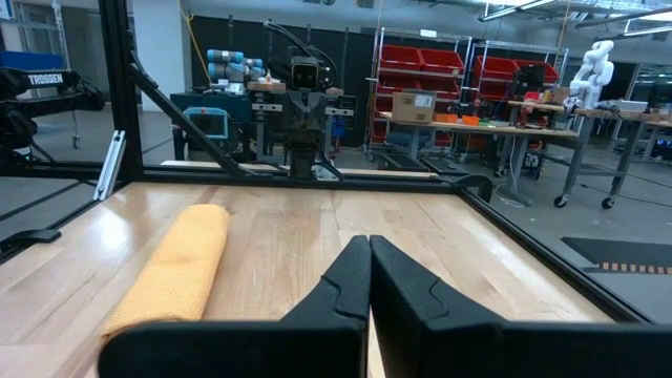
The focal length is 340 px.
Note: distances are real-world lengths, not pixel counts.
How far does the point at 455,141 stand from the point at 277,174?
125.88 inches

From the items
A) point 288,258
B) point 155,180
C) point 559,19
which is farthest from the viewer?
point 559,19

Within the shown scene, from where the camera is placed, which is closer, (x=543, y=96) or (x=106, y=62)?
(x=106, y=62)

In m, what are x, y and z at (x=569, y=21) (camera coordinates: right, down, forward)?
(2.792, -2.034, 4.045)

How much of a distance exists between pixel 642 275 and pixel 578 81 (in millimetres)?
1534

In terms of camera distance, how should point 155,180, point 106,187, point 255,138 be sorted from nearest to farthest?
point 106,187
point 155,180
point 255,138

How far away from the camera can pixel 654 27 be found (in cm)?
409.9

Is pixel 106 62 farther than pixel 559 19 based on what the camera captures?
No

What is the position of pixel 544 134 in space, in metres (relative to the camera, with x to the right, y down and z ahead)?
(1.761, -0.476, 2.871)

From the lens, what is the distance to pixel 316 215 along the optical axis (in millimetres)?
593

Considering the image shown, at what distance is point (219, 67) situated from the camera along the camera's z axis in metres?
2.496

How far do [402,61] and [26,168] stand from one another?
3.439 meters

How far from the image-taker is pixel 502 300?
1.322 feet

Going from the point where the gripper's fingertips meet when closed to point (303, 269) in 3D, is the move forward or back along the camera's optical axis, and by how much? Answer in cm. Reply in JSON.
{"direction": "forward", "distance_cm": 32.2}

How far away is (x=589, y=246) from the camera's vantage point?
2.331 meters

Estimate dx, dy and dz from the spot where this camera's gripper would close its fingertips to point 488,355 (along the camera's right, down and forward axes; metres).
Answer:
(0.007, 0.001, -0.070)

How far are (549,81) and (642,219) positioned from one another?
5.343ft

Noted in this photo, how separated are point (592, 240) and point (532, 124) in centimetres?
122.6

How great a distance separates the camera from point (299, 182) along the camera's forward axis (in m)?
0.730

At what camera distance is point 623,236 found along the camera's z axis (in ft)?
8.233

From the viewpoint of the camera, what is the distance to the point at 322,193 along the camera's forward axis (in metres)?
0.699

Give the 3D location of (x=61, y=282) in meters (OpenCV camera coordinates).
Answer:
(-0.298, 0.099, 0.364)

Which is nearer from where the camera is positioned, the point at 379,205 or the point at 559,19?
the point at 379,205

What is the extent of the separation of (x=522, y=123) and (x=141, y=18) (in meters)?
4.357

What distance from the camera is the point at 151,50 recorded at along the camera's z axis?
405.5 centimetres

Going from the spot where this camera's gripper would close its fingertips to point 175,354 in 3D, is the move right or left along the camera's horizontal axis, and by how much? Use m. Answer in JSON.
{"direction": "left", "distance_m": 0.027}

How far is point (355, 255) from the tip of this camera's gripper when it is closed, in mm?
21
